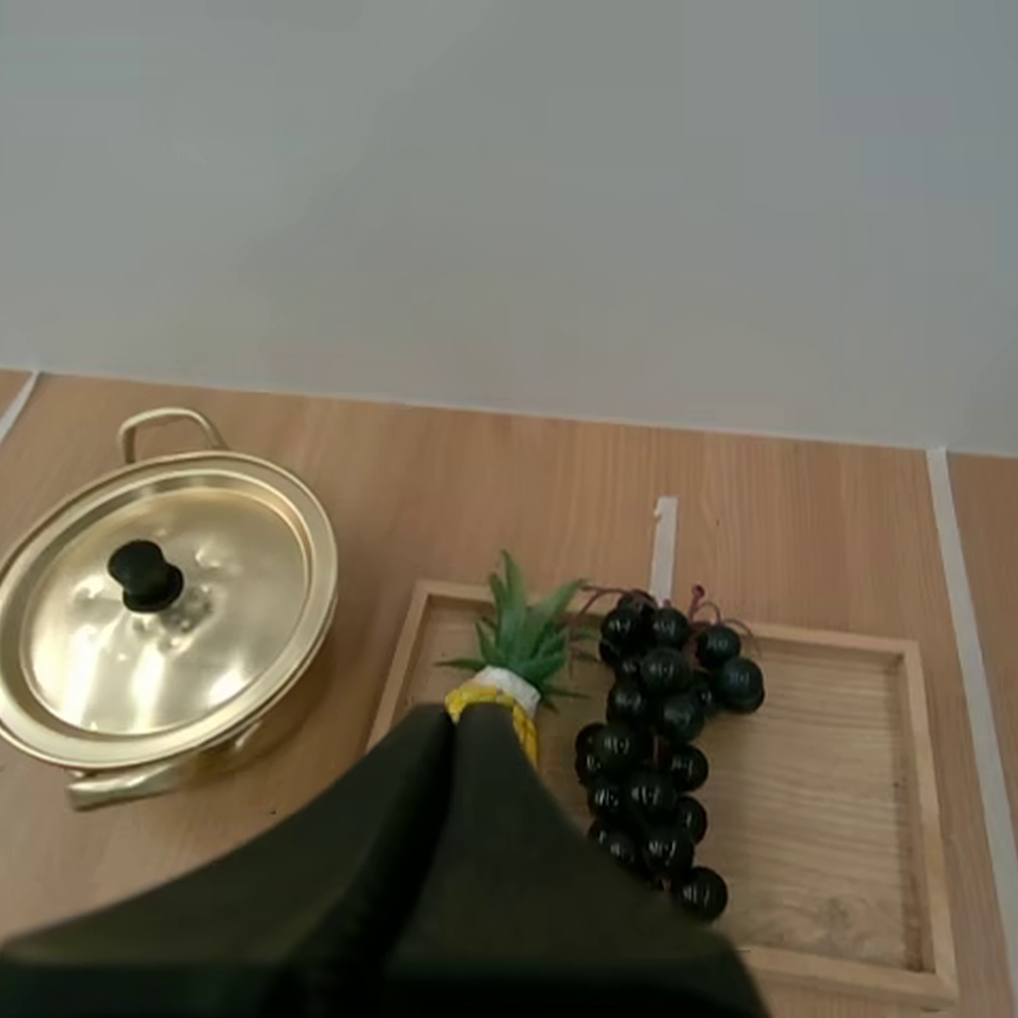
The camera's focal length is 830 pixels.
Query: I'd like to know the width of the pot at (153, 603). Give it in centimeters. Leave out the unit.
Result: 16.4
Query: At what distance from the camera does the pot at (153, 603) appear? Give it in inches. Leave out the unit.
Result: 14.6
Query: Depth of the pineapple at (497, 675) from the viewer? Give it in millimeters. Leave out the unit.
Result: 370
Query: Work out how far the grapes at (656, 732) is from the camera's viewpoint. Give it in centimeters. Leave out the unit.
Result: 35.8
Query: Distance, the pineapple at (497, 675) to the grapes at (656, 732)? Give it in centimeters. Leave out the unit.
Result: 7.4
